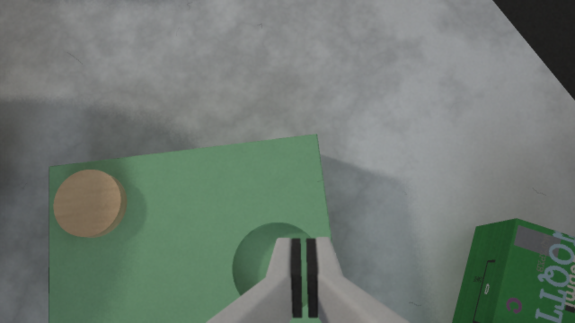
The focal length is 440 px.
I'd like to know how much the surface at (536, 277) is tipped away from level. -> ~0 deg.
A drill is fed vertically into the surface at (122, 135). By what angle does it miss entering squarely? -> ~0 deg.
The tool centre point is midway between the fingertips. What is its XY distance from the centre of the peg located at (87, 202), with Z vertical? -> ~0.089 metres.
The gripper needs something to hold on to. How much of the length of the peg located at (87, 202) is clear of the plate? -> ~0.007 metres.
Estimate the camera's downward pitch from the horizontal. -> ~77 deg.
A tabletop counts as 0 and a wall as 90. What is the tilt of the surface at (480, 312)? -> ~90 deg.
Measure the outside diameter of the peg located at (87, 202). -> ~0.027 metres.
